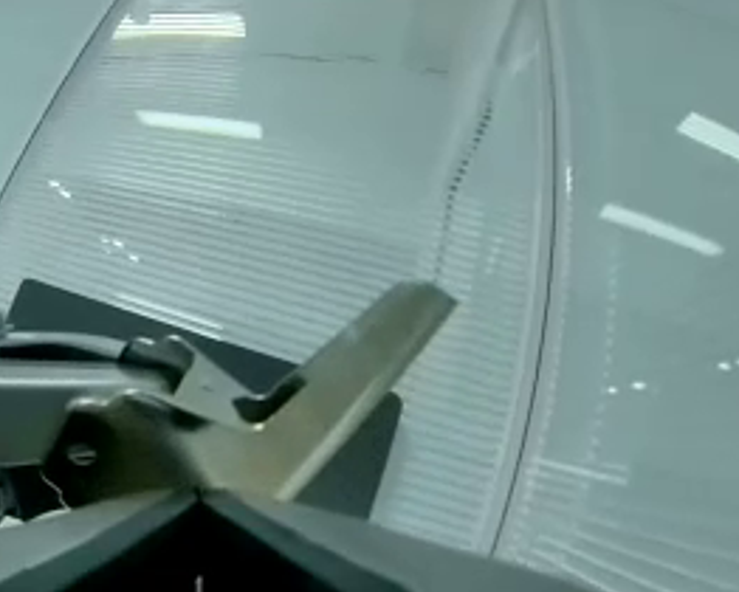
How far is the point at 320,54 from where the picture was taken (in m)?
0.89

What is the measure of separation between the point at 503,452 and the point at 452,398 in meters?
0.12

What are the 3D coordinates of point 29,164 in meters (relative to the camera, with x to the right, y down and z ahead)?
(-0.745, -0.306, 0.724)

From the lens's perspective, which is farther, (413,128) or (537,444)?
(413,128)

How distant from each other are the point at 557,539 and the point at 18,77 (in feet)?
5.17

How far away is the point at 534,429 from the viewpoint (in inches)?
28.64

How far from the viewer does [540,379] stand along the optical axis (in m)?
0.75

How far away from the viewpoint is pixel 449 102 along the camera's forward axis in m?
0.89

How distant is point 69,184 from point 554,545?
3.704ft

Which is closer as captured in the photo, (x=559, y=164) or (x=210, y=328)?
(x=210, y=328)

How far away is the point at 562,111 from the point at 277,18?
2.216ft

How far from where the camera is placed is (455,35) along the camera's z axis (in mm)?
946

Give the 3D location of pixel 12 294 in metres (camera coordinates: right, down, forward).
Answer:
(-0.691, 0.004, 0.641)

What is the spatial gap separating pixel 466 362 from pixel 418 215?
269 mm

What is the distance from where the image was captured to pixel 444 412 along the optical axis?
723 mm

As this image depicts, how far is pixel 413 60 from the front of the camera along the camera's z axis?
90.8cm

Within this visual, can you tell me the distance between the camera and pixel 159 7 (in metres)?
0.90

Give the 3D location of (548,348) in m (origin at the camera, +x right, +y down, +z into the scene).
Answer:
(0.309, 0.088, 0.767)

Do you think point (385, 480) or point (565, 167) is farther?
point (565, 167)

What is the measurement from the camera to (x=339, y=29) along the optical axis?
36.00 inches

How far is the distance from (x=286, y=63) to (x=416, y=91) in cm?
28.8
